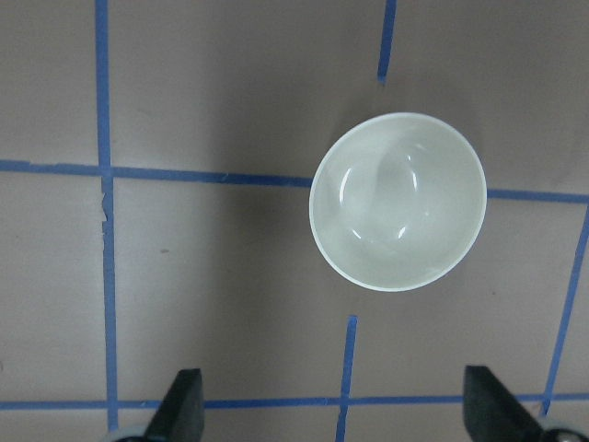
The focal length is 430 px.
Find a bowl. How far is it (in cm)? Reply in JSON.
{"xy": [398, 200], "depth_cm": 44.8}
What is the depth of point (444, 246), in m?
0.434
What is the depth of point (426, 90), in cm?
42.9
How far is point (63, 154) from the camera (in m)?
0.405
